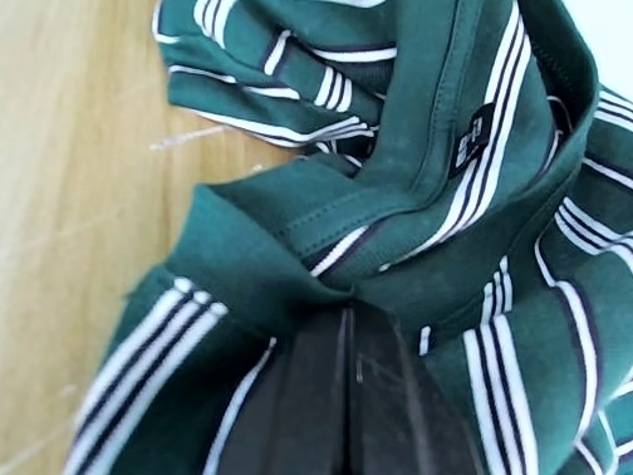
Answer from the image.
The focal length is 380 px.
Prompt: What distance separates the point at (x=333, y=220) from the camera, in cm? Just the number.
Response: 10.0

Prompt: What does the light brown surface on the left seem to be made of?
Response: Wood or a wood-look material

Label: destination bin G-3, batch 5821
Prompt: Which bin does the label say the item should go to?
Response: The label says the item should go to bin G-3.

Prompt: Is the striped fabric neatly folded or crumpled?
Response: Crumpled

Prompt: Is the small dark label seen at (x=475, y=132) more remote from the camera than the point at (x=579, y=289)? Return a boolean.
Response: true

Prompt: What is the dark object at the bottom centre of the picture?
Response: It looks like the black gripper of the robot or hand-held tool.

